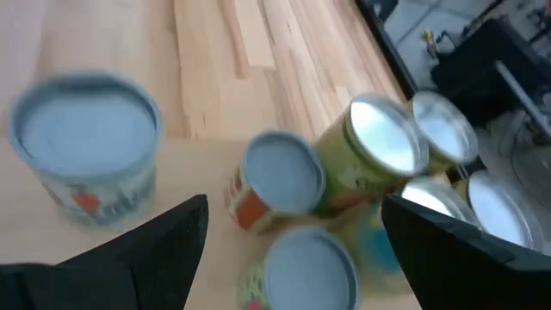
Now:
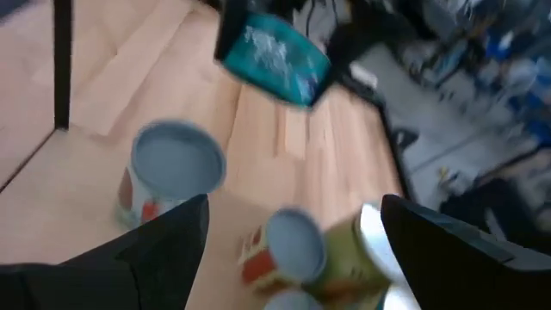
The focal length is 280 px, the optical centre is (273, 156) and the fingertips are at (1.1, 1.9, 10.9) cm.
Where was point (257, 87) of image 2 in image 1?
out of view
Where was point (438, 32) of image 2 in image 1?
out of view
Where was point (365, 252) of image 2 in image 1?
[366, 158]
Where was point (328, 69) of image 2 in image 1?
out of view
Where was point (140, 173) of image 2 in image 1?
[43, 163]
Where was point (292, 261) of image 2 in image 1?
[286, 194]
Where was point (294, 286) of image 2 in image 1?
[296, 219]
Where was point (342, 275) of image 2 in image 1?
[346, 188]
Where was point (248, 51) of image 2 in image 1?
out of view
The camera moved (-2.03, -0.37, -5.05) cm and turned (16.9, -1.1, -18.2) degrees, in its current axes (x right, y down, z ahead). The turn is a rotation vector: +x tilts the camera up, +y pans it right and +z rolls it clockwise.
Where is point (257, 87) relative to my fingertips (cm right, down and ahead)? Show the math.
In image 1: out of view, so can't triangulate
Depth by eye ≈ 15.7 cm
Right of the camera = (x - centre x) · depth / focal length = (257 - 273) · 15.7 / 280 = -0.9 cm
Down from the camera = (y - centre y) · depth / focal length = (87 - 156) · 15.7 / 280 = -3.9 cm
Offset = (right, down, depth) - fingertips = (-0.9, -3.9, 15.7) - (1.1, 1.9, 10.9) = (-2.0, -5.8, 4.8) cm
If I closed now, would that point be between the fingertips? no
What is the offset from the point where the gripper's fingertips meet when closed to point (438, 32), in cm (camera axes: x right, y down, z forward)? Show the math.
In image 1: out of view, so can't triangulate
Depth by eye ≈ 17.3 cm
Right of the camera ≈ 10.3 cm
Down from the camera ≈ -7.8 cm
Offset = (right, down, depth) - fingertips = (10.3, -7.8, 17.3) - (1.1, 1.9, 10.9) = (9.2, -9.7, 6.4) cm
If I closed now, would that point be between the fingertips? no
